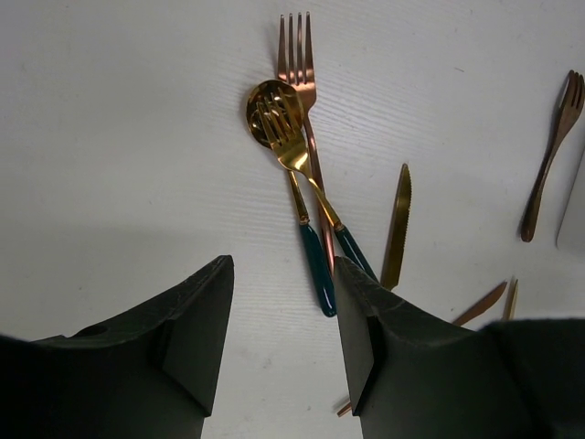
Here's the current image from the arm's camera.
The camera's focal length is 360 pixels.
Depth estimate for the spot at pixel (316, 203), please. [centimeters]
27.1 centimeters

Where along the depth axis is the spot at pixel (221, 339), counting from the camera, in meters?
0.130 meters

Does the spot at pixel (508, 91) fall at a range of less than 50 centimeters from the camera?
yes

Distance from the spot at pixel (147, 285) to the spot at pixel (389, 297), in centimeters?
19.7 centimeters

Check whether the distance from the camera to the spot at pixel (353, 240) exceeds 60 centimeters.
no

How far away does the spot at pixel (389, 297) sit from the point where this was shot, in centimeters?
9.7 centimeters

